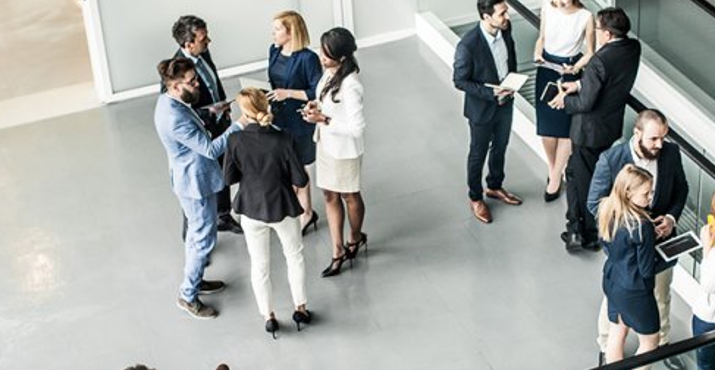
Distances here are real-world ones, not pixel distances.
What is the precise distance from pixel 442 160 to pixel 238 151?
2.83 metres

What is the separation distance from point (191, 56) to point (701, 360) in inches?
153

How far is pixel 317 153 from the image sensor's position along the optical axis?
9.01m

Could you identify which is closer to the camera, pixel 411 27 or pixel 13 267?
pixel 13 267

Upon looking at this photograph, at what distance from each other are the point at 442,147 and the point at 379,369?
8.89ft

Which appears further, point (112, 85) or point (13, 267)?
point (112, 85)

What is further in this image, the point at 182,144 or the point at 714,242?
the point at 182,144

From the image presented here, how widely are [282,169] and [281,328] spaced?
127 cm

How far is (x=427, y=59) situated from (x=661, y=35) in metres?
2.03

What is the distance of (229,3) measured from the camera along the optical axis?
11745 millimetres

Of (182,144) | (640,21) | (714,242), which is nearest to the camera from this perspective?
(714,242)

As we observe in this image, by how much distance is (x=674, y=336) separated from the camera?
8606 millimetres

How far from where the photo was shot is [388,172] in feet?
34.4

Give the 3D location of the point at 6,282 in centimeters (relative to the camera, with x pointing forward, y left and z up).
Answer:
(961, 241, -67)

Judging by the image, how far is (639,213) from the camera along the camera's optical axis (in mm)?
7236

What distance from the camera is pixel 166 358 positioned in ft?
28.5

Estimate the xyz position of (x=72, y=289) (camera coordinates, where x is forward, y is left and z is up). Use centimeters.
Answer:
(947, 193, -71)

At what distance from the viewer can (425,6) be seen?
40.1 ft

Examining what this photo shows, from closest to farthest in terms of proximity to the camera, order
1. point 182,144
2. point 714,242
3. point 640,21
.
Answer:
point 714,242
point 182,144
point 640,21

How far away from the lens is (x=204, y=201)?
8797mm

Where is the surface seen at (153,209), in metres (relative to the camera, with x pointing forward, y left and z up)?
(10.23, 1.49, -0.18)

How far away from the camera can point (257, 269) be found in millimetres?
8511

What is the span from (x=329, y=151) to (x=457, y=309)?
51.4 inches
